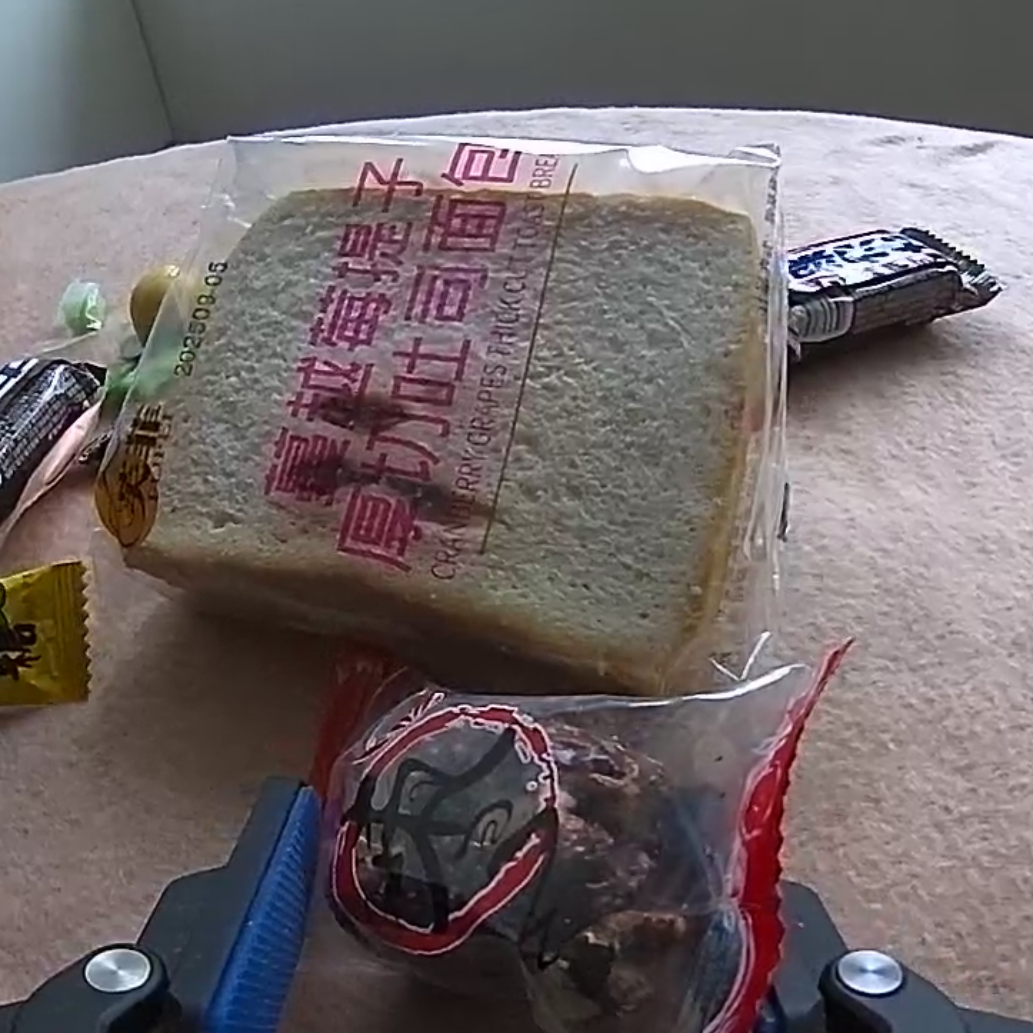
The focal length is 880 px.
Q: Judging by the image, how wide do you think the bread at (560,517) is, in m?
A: 0.064 m
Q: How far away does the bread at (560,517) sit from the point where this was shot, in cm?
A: 12.3 cm
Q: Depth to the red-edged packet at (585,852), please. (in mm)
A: 87 mm
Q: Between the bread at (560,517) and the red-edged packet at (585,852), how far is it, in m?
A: 0.052 m
